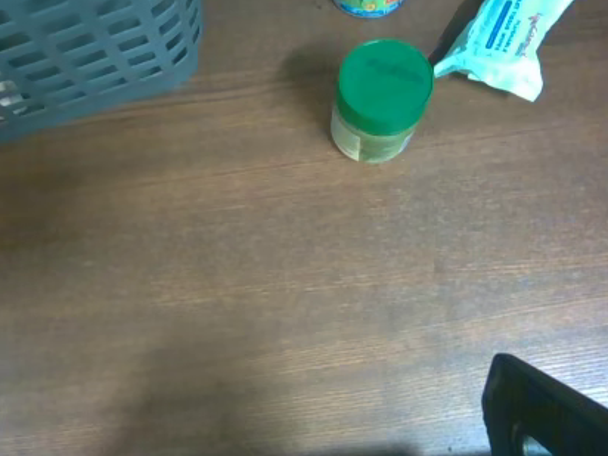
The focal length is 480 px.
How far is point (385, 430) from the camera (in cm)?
34.8
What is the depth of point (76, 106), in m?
0.435
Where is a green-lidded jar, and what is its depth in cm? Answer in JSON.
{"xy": [384, 84], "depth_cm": 33.5}
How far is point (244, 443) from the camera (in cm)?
35.7
